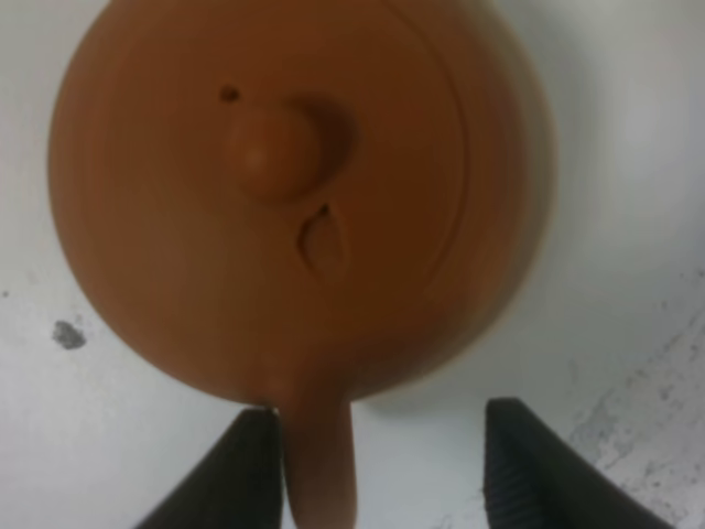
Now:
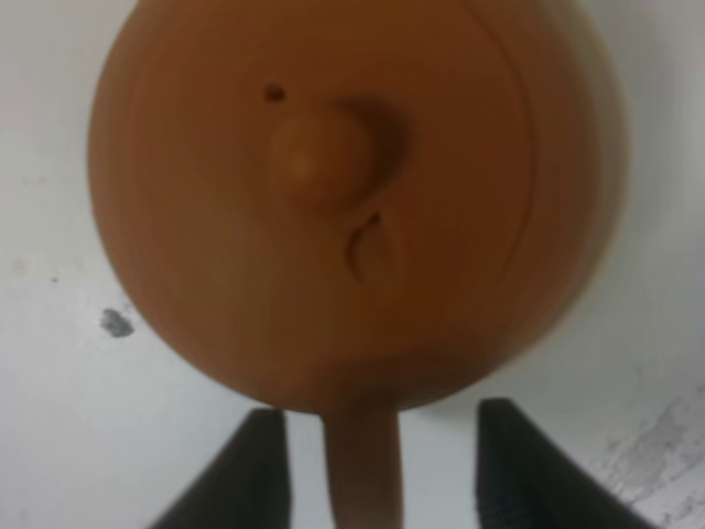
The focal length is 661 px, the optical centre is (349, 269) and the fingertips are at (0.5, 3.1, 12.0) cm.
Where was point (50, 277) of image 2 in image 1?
[2, 290]
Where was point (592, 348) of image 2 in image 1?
[528, 345]
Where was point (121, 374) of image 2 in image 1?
[75, 386]
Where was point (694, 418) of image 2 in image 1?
[624, 409]
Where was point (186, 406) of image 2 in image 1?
[143, 414]
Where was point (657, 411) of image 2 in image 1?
[591, 403]
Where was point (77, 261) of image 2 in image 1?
[28, 274]
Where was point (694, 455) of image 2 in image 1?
[626, 444]
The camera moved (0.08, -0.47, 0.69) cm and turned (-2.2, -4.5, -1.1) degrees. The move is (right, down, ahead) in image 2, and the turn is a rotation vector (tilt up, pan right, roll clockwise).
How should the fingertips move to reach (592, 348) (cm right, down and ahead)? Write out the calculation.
Match in image 1: (528, 345)
Lens distortion: small
With the camera's turn undone = (528, 345) rotated by (2.2, 4.5, 1.1) degrees = (583, 325)
Parallax in y = 325 − 348 = -23 px
Pixels from centre = 325 − 269 = 56 px
Depth = (focal length × move down − pixels from centre × move ahead) ÷ parallax = (661 × (-0.47) − 56 × 0.69) ÷ (-23) = (-310.67 − 38.64) ÷ (-23) = -349.31 ÷ (-23) = 15.2 cm
Right of the camera = (x − centre x) × depth ÷ focal length = (592 − 349) × 15.2 ÷ 661 = 5.6 cm
Down from the camera = (y − centre y) × depth ÷ focal length = (348 − 269) × 15.2 ÷ 661 = 1.8 cm
Offset = (right, down, depth) − fingertips = (5.6, 1.8, 15.2) − (0.5, 3.1, 12.0) = (5.1, -1.3, 3.2) cm
Between the fingers? no
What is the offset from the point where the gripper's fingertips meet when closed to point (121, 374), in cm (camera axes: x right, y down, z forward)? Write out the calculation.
Match in image 1: (75, 386)
Lens distortion: small
With the camera's turn undone = (75, 386) rotated by (2.2, 4.5, 1.1) degrees = (134, 352)
Parallax in y = 352 − 374 = -22 px
Pixels from centre = 352 − 269 = 83 px
Depth = (focal length × move down − pixels from centre × move ahead) ÷ parallax = (661 × (-0.47) − 83 × 0.69) ÷ (-22) = (-310.67 − 57.27) ÷ (-22) = -367.94 ÷ (-22) = 16.7 cm
Right of the camera = (x − centre x) × depth ÷ focal length = (121 − 349) × 16.7 ÷ 661 = -5.8 cm
Down from the camera = (y − centre y) × depth ÷ focal length = (374 − 269) × 16.7 ÷ 661 = 2.7 cm
Offset = (right, down, depth) − fingertips = (-5.8, 2.7, 16.7) − (0.5, 3.1, 12.0) = (-6.3, -0.4, 4.7) cm
Between the fingers? no
